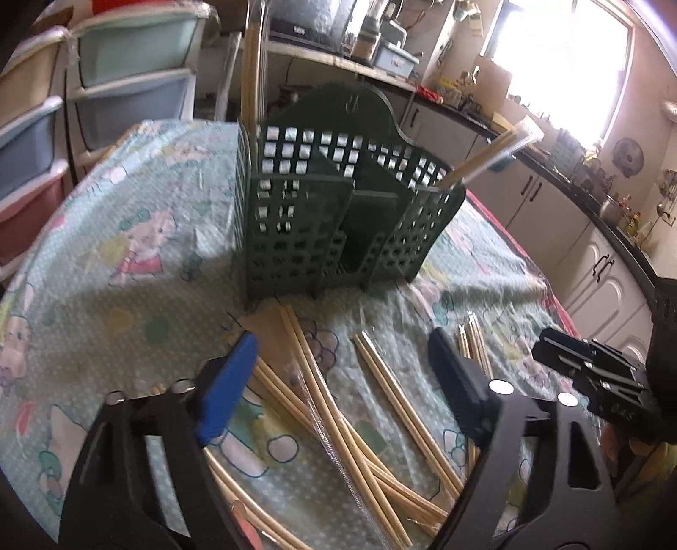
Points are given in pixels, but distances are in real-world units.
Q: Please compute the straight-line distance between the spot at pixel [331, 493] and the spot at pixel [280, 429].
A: Approx. 2.0 inches
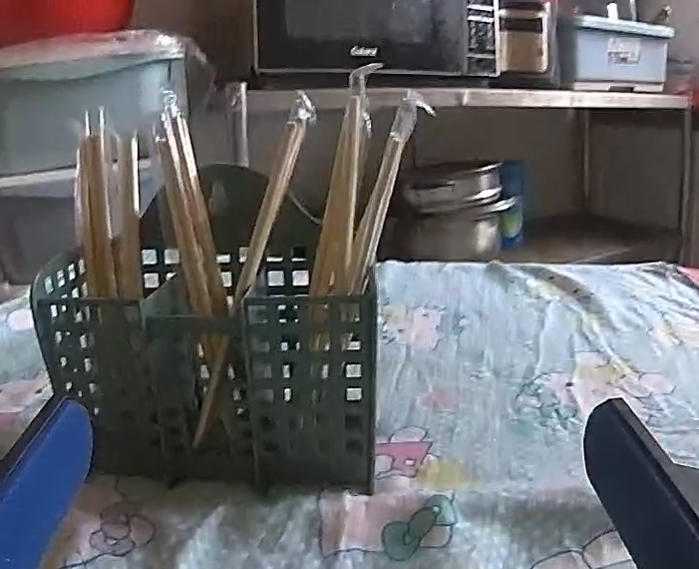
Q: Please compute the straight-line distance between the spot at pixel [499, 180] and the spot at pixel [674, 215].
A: Approx. 26.3 inches
